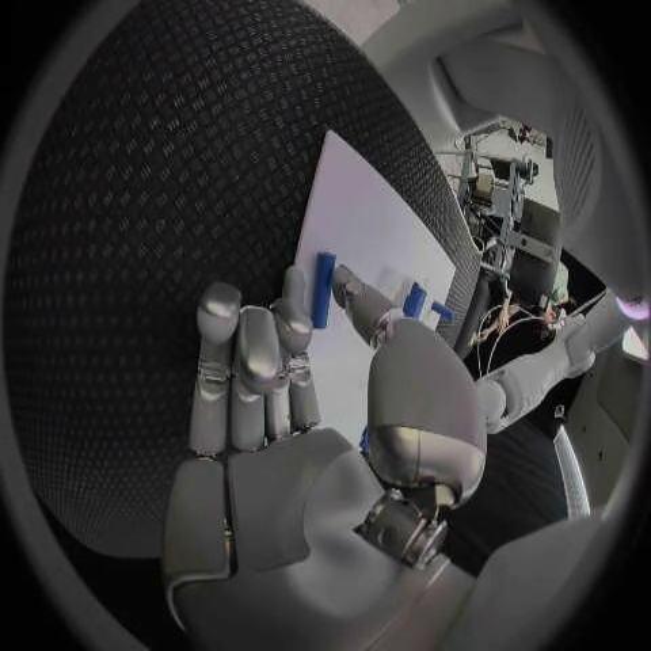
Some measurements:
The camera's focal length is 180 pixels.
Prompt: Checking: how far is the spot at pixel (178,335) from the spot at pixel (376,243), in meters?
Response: ~0.191 meters

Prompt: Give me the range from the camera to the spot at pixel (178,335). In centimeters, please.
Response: Somewhere near 10.6 centimeters.

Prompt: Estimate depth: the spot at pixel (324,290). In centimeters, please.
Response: I'd say 14.8 centimeters.

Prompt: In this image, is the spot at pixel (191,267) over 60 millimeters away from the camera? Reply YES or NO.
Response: YES.

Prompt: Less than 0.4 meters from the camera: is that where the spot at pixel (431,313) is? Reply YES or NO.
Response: YES.

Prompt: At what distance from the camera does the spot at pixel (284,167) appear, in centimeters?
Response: Roughly 10.9 centimeters from the viewpoint.

